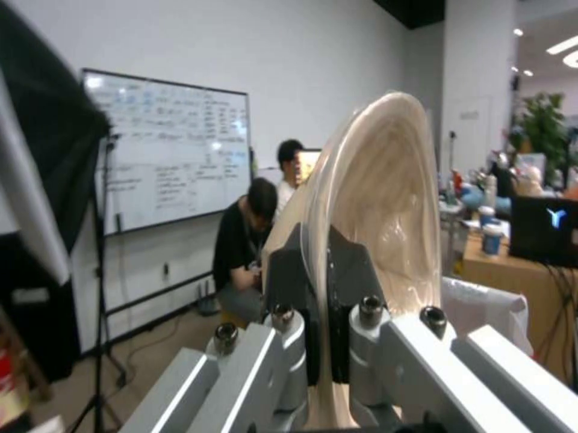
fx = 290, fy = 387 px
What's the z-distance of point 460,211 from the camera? 2.75 m
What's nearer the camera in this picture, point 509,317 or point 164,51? Point 509,317
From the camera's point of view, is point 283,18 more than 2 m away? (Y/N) Y
